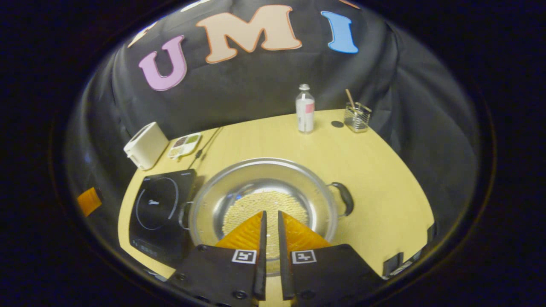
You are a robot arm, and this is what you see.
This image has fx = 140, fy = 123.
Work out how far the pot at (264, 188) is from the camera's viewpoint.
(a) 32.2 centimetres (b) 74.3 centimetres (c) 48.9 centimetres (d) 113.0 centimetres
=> (a)
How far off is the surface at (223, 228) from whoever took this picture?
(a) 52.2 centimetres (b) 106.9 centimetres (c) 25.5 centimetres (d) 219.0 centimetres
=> (c)
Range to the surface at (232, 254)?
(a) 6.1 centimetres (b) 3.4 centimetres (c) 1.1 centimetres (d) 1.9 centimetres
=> (a)
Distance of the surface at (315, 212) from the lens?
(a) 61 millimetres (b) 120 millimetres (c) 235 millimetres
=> (c)
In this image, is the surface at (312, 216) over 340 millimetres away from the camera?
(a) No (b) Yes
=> (a)
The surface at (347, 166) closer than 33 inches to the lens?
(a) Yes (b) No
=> (a)
